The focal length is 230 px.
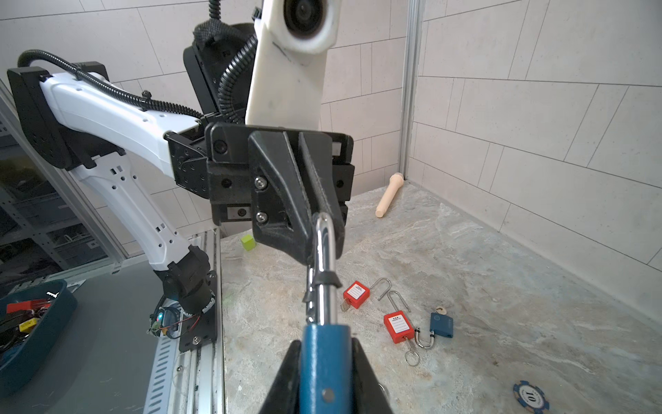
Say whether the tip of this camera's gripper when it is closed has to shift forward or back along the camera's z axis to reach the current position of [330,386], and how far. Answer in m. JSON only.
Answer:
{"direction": "back", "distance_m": 0.033}

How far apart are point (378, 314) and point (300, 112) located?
0.426m

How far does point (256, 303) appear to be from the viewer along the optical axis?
21.13 inches

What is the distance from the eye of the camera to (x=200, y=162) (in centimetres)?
23.4

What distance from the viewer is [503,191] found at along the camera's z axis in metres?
0.607

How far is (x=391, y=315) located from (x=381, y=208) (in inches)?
13.99

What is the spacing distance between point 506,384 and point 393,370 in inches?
6.64

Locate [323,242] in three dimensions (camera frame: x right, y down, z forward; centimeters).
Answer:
(0.2, 0.7, 8.7)

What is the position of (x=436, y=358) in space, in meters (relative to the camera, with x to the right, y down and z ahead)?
(0.202, 0.217, 0.398)

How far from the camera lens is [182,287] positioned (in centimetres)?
45.4

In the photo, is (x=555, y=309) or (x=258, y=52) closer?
(x=258, y=52)

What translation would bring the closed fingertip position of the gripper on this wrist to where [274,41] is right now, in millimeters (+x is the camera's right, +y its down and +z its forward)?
(-23, -141, 30)

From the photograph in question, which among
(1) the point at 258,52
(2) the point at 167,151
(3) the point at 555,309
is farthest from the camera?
(3) the point at 555,309

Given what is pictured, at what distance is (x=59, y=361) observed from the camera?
1.571ft

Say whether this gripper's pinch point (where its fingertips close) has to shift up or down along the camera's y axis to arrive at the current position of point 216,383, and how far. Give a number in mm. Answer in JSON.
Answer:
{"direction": "down", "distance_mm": 214}

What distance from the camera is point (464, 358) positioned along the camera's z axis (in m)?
0.392

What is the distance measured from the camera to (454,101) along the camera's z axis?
66.0 centimetres

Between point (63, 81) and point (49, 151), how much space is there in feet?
0.337

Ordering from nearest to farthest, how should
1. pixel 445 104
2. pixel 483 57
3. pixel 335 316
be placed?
pixel 335 316
pixel 483 57
pixel 445 104

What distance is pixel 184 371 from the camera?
43.1 centimetres

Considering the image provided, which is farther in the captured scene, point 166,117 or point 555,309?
point 555,309

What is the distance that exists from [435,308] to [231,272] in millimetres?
499

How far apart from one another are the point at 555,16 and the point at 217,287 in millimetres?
872

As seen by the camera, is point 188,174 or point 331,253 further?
point 188,174

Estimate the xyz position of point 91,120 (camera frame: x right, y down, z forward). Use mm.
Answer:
(-264, -112, 271)

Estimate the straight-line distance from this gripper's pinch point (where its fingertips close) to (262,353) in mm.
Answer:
410

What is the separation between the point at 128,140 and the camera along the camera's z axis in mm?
267
